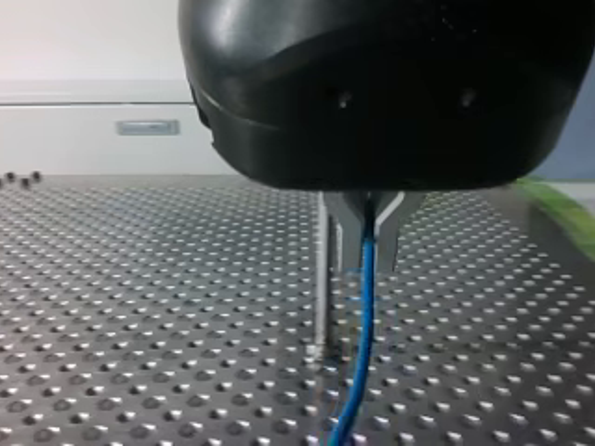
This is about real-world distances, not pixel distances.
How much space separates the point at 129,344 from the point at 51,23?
3.928 ft

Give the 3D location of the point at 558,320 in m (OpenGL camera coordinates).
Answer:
(0.154, -0.058, -0.327)

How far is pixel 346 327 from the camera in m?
0.320

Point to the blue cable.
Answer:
(365, 287)

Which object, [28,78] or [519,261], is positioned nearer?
[519,261]

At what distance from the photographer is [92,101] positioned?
1.102 m

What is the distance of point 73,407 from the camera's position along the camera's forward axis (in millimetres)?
258

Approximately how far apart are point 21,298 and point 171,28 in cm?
105.2

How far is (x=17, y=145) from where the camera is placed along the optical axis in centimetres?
112.0

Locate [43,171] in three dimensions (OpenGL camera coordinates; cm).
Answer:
(-49.5, 9.9, -113.7)

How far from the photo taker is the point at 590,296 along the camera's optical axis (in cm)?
35.7

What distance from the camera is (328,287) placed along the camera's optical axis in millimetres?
281

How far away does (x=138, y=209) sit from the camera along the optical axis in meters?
0.546

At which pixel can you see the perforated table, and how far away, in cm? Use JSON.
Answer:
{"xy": [108, 307], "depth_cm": 35.1}

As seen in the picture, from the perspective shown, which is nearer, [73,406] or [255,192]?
[73,406]

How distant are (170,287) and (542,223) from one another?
32.3 centimetres

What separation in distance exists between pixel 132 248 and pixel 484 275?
26.5 centimetres

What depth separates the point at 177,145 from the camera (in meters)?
1.120

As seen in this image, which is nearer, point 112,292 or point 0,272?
point 112,292
